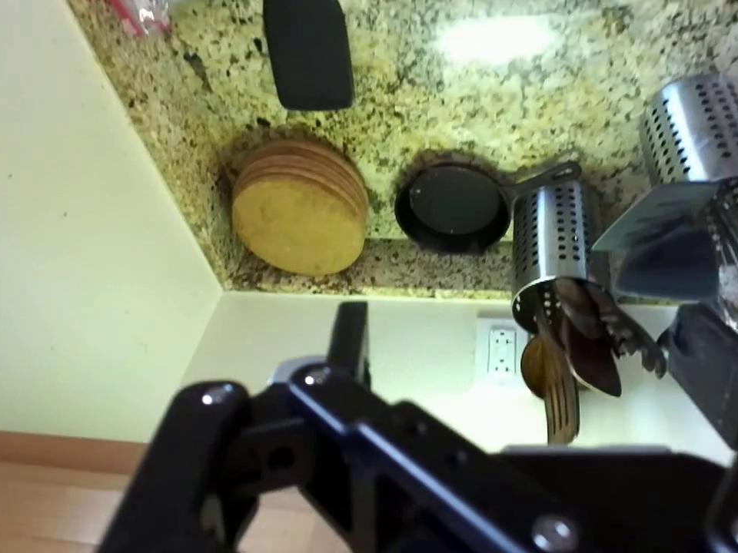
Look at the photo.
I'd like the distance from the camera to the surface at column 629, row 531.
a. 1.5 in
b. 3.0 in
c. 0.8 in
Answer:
b
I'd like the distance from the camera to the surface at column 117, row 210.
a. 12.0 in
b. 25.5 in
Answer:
b
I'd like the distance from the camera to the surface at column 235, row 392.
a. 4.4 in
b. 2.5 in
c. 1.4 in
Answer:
a
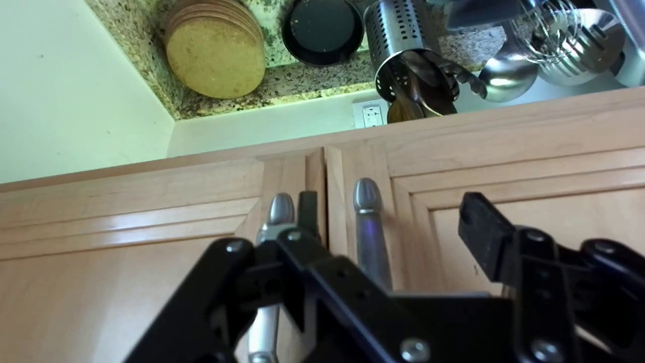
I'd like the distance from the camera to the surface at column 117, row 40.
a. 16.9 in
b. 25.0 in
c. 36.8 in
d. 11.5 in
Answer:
b
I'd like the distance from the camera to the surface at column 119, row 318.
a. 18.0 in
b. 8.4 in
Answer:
b
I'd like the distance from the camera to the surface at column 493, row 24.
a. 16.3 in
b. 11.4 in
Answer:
a
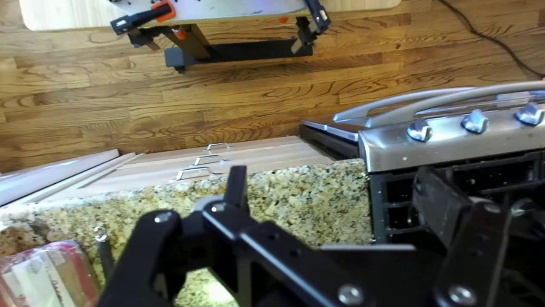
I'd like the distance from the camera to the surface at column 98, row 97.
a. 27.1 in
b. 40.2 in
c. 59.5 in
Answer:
c
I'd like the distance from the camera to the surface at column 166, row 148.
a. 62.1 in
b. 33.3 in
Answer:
a
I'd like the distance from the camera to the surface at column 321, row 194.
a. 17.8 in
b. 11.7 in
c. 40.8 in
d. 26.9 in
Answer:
d
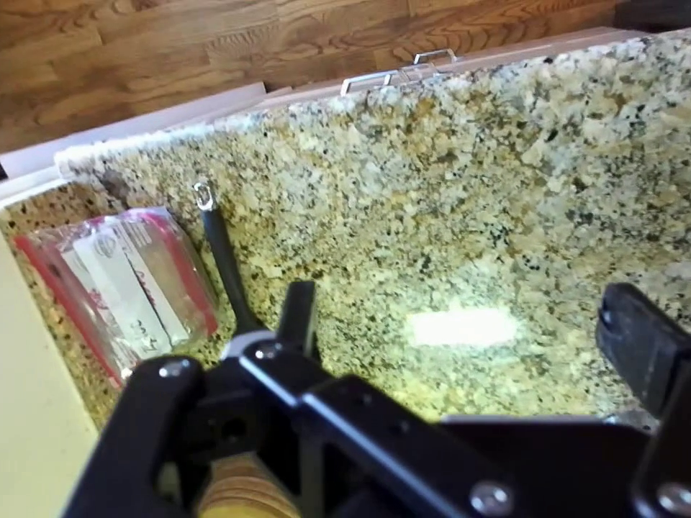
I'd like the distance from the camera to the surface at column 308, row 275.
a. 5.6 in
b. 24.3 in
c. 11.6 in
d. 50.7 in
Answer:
b
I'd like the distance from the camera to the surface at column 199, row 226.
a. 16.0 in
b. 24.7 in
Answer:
b
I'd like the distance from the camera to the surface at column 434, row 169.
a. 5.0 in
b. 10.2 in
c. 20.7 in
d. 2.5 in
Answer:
c
